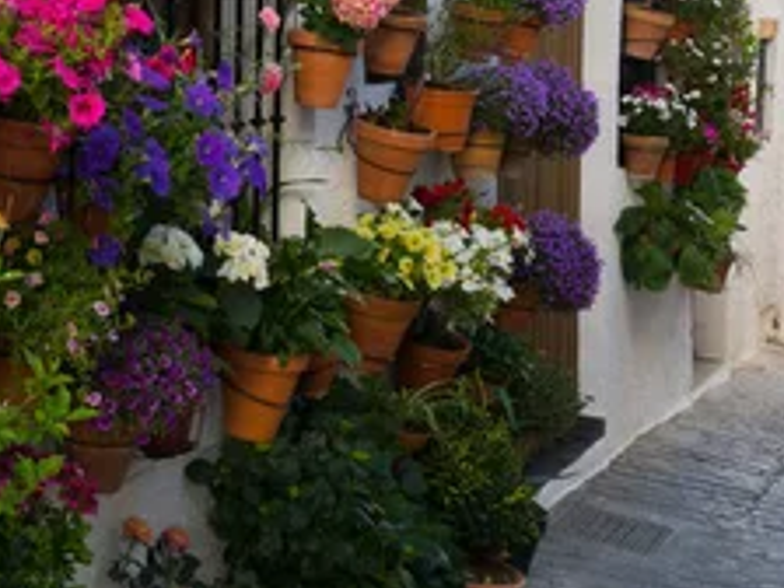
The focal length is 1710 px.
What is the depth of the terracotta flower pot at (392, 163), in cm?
534.0
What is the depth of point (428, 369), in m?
5.508
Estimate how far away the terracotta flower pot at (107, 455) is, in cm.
374.8
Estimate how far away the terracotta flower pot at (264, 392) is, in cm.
450.0
